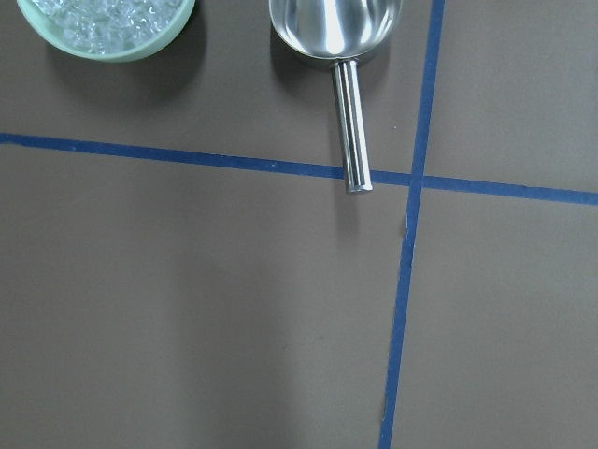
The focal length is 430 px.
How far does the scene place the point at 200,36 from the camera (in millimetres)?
357

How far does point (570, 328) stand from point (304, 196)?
0.799ft

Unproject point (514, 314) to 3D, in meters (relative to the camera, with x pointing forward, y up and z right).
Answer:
(0.354, -0.075, 0.176)

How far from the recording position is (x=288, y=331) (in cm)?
36.3

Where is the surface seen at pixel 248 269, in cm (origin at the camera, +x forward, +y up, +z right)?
(36.3, -3.9, -4.4)

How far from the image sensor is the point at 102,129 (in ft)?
1.192

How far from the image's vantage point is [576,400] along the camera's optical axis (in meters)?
0.354

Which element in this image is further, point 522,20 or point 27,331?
point 27,331

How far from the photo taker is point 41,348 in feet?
1.220

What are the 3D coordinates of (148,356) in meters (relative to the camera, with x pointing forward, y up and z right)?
(0.368, -0.114, -0.130)

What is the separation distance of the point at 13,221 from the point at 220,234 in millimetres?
179

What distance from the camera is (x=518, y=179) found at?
0.350 meters

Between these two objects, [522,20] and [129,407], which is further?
[129,407]

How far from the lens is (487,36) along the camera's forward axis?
34.7cm

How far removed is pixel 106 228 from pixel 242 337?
0.147 m

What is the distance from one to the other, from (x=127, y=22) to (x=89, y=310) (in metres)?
0.234

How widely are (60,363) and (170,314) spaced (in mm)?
106

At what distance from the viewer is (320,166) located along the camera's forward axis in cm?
35.7

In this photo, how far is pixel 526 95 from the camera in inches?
13.68

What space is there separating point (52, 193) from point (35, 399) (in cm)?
18.0

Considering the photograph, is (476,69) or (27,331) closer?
(476,69)
